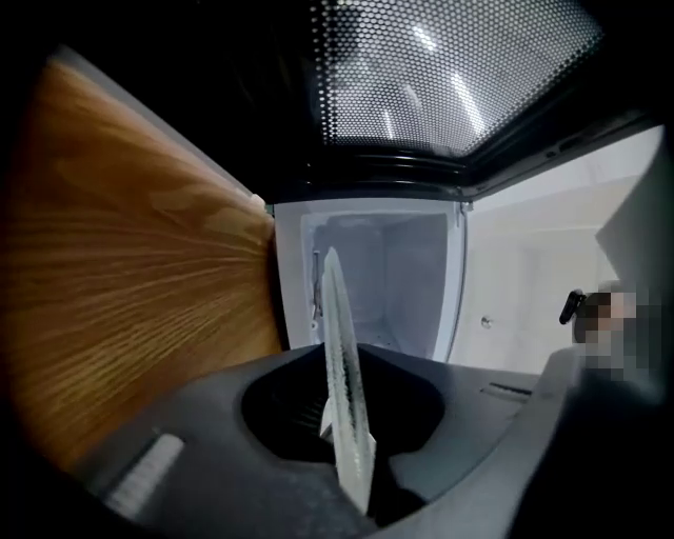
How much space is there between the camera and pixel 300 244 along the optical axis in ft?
0.509

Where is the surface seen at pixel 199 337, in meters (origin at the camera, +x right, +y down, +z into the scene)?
(-0.081, 0.042, 0.072)

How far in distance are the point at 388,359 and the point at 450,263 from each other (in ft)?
0.516

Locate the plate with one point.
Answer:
[342, 358]

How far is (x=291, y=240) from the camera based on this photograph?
15.3 cm

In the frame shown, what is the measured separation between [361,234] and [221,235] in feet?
1.061

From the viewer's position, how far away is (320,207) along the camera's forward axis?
0.151 meters

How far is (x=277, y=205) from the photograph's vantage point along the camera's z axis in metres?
0.147

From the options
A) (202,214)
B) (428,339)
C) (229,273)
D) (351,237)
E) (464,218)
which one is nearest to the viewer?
(202,214)

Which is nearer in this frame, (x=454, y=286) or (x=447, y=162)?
(x=447, y=162)

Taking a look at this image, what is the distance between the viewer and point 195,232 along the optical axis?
7.5 centimetres

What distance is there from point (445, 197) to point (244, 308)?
0.731 ft

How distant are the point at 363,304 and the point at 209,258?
0.383 meters

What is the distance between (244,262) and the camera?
130 mm

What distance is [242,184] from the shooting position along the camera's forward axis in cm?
10.0

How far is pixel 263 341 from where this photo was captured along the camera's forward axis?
0.152 meters

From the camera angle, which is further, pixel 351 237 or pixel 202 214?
pixel 351 237

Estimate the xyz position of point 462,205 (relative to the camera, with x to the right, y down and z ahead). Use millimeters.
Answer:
(146, -70, 150)
